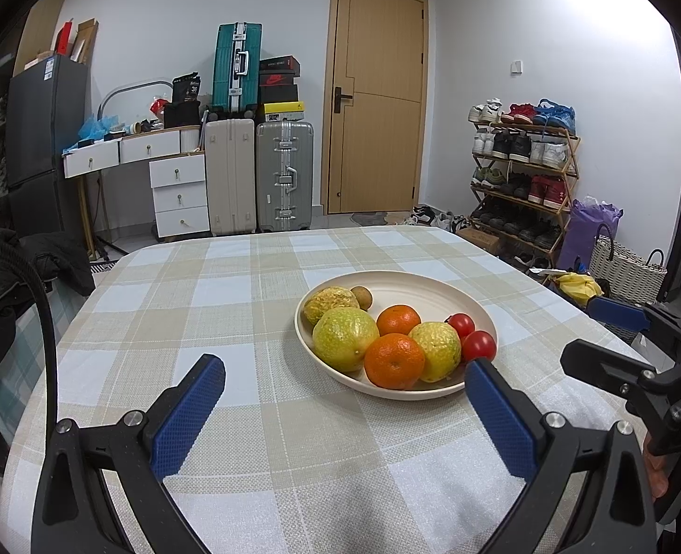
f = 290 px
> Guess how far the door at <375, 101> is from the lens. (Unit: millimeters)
2906 millimeters.
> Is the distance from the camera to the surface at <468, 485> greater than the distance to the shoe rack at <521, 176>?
No.
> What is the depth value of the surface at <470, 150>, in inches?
106.4 inches.
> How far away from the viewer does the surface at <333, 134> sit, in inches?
116.5 inches.
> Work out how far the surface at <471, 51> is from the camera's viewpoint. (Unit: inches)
88.0 inches.
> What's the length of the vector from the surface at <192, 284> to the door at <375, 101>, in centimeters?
329.3 centimeters.
